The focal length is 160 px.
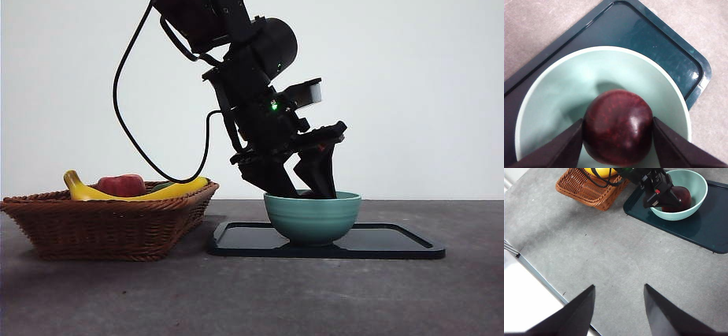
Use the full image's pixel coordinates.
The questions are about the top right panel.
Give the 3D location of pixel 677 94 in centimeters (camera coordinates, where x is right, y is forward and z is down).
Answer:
(4.6, 12.5, 0.8)

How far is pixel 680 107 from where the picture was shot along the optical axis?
123 mm

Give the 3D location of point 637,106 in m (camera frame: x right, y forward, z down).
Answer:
(0.013, 0.112, 0.016)

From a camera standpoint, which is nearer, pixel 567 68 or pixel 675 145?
pixel 675 145

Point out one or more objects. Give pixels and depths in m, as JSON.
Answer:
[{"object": "plum", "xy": [618, 126], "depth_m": 0.104}, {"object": "teal bowl", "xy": [609, 49], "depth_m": 0.126}]

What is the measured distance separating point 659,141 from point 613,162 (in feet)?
0.108

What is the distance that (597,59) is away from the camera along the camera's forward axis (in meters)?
0.135

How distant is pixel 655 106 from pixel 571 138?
81 mm

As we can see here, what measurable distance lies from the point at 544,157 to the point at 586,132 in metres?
0.038

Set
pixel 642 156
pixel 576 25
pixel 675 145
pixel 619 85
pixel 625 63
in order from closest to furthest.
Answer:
pixel 675 145 < pixel 642 156 < pixel 625 63 < pixel 619 85 < pixel 576 25

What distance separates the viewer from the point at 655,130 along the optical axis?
10.7cm

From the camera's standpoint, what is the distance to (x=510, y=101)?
158 mm

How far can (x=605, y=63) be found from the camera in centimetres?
14.1

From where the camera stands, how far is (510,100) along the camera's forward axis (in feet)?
0.519

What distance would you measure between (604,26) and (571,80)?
0.090 metres

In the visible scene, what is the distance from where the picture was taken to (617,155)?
4.01 inches

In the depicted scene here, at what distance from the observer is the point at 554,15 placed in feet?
0.631

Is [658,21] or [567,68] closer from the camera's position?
[567,68]
